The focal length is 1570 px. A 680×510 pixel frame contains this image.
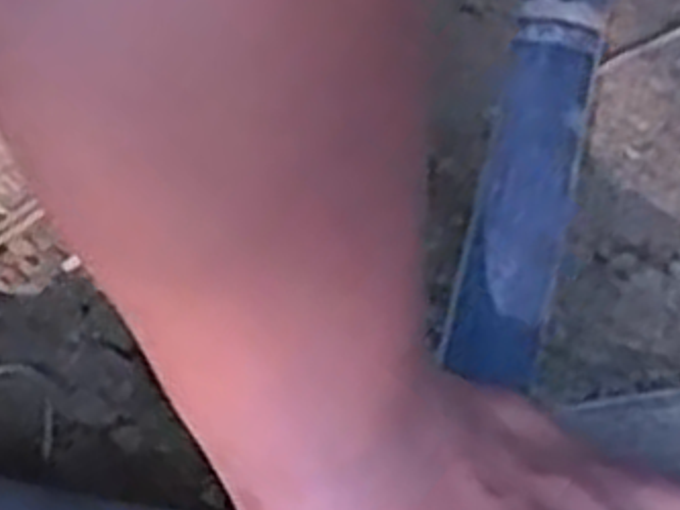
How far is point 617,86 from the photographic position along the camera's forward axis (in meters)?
0.586

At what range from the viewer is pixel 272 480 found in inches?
14.61

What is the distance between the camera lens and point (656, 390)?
1.730 feet

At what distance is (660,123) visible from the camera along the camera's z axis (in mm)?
579

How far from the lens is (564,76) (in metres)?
0.501

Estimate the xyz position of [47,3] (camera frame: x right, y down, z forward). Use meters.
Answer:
(-0.049, -0.042, 0.260)

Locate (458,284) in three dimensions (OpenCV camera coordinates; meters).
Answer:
(0.035, 0.009, 0.463)

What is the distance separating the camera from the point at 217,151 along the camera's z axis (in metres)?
0.269

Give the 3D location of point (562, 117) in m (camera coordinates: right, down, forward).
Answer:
(0.069, -0.043, 0.496)

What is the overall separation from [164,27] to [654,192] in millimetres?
349

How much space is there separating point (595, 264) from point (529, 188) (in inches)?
3.18

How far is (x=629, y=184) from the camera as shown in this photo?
57.0 cm

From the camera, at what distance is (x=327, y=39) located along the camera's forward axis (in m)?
0.261

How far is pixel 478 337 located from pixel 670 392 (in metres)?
0.101

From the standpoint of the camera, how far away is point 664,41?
1.924 feet
